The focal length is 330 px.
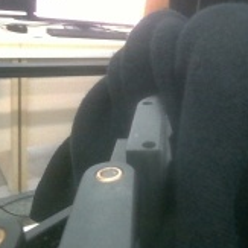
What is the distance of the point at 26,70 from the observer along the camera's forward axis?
105.7 cm

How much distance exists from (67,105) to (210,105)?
1.588 metres

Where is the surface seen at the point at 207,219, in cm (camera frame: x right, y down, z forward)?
(1.9, 2.2, 7.4)

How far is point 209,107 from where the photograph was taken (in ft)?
0.256

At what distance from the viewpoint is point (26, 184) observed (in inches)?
67.70

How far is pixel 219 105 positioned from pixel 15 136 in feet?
5.144

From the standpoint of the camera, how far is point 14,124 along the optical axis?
60.53 inches

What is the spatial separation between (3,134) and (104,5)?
89.1 centimetres

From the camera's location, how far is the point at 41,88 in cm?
154.0

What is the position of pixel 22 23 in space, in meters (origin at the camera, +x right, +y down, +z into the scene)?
(-0.503, -0.505, 1.705)

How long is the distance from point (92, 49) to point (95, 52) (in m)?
0.020

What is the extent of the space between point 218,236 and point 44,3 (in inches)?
71.10

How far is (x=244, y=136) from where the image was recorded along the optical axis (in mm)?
76

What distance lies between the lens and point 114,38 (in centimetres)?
170.4

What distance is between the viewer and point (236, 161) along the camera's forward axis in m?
0.075

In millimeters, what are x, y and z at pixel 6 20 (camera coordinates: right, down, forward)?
(-582, -524, 1724)

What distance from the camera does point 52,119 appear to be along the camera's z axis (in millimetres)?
1628
